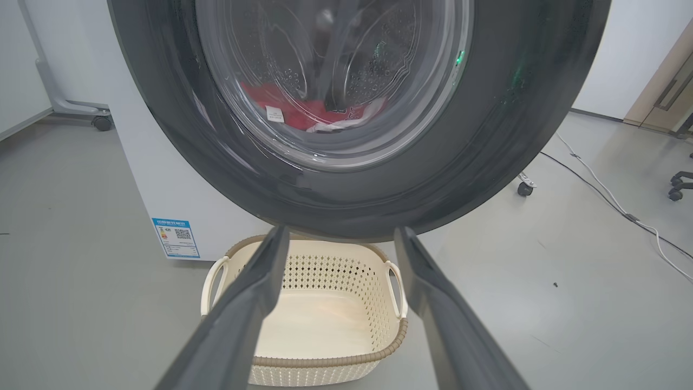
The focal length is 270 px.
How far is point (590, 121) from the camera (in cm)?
203.4
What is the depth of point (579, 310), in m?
0.58
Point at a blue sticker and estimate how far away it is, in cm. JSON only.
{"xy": [174, 231], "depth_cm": 43.7}
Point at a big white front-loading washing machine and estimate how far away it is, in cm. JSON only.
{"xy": [335, 118], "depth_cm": 38.6}
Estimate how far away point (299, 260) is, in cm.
45.2
